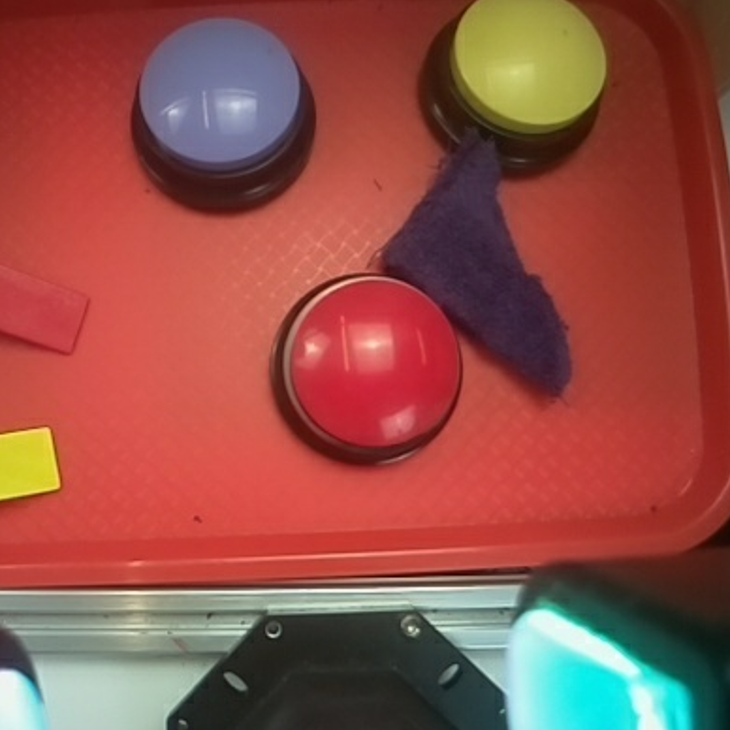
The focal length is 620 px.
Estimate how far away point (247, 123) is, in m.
0.262
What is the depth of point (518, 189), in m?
0.299
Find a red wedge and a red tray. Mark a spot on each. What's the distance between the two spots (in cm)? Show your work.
Red wedge: pixel (14, 301), depth ≈ 28.4 cm
Red tray: pixel (689, 358), depth ≈ 29.6 cm
Offset in the image plane ≈ 32.6 cm
Depth offset = 29.6 - 28.4 = 1.2 cm
Distance = √(offset in the image plane² + depth offset²) = √(32.6² + 1.2²) = 32.6 cm
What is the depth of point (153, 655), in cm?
28.3
